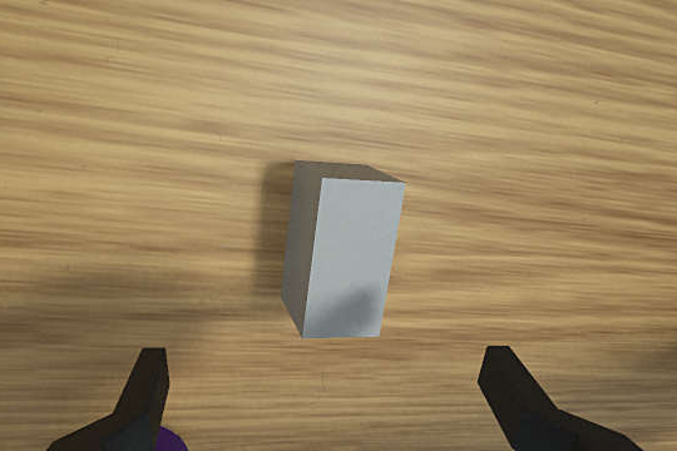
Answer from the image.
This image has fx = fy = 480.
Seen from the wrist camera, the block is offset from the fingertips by 0.010 m to the right.
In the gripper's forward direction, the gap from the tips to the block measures 0.045 m.
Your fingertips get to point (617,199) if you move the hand 0.159 m to the right, 0.001 m up and 0.111 m forward.
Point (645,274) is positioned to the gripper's right.
